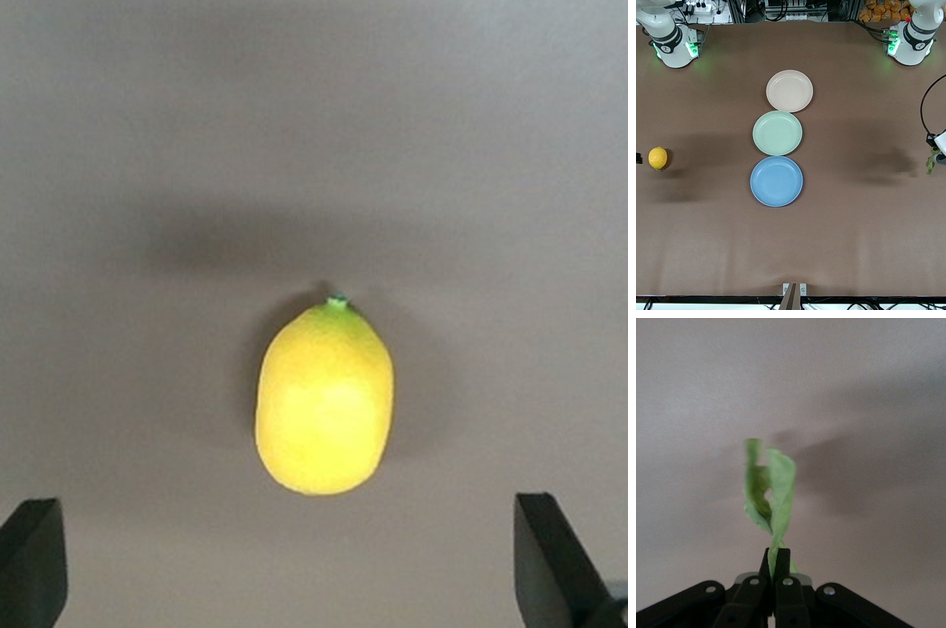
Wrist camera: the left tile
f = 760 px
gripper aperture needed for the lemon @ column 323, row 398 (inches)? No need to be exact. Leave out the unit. 2
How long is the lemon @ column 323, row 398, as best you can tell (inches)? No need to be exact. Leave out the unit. 3
